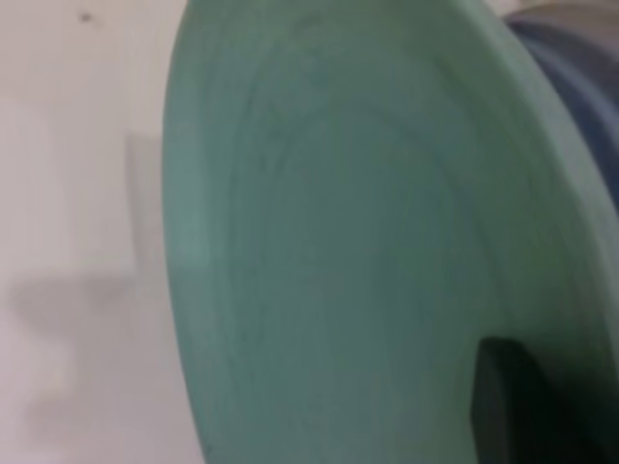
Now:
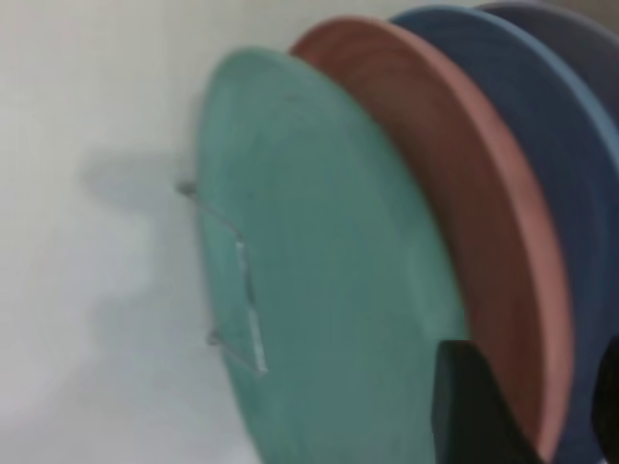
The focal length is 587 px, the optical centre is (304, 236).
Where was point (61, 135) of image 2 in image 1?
[115, 198]
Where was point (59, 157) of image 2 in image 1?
[116, 216]
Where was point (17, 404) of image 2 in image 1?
[111, 444]
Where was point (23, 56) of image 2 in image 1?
[74, 136]
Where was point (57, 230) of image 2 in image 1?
[123, 280]
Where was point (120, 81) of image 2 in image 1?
[156, 145]
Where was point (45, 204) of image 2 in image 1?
[110, 259]
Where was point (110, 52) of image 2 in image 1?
[145, 123]
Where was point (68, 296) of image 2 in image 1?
[140, 337]
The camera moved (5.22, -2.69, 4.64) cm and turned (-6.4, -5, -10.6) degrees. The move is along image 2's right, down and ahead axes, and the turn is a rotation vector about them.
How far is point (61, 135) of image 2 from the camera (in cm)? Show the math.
Match in image 1: (115, 198)
Lens distortion: small
Corrected for the turn = (115, 198) rotated by (6.4, 5, 10.6) degrees = (183, 104)
Disparity in x = 183 - 61 = 122 px
Pixels from centre = 183 - 304 = -121 px
Depth = (focal length · move right - pixels from centre · move ahead) / disparity = (587 · 5.22 - (-121) · 4.64) / 122 = (3064.14 - (-561.44)) / 122 = 3625.58 / 122 = 29.7 cm
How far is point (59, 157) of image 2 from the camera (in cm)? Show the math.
Match in image 1: (116, 216)
Lens distortion: small
Corrected for the turn = (116, 216) rotated by (6.4, 5, 10.6) degrees = (182, 122)
Disparity in x = 182 - 59 = 123 px
Pixels from centre = 182 - 304 = -122 px
Depth = (focal length · move right - pixels from centre · move ahead) / disparity = (587 · 5.22 - (-122) · 4.64) / 123 = (3064.14 - (-566.08)) / 123 = 3630.22 / 123 = 29.5 cm
